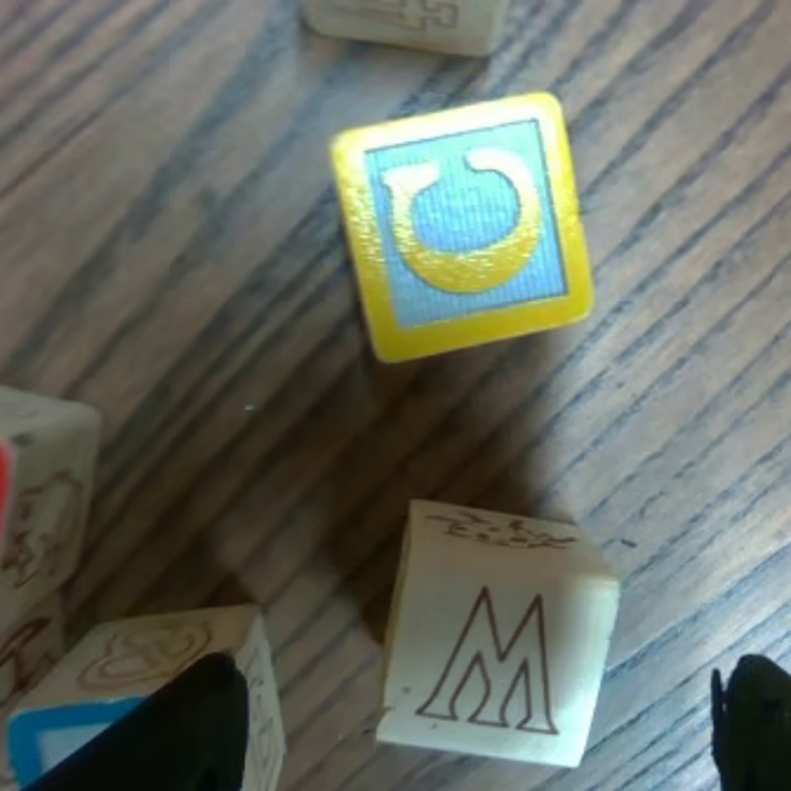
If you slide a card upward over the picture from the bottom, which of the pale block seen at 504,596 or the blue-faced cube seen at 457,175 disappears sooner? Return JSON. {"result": "the pale block"}
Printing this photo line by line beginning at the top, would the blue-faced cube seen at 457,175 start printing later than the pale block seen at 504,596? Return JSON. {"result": "no"}
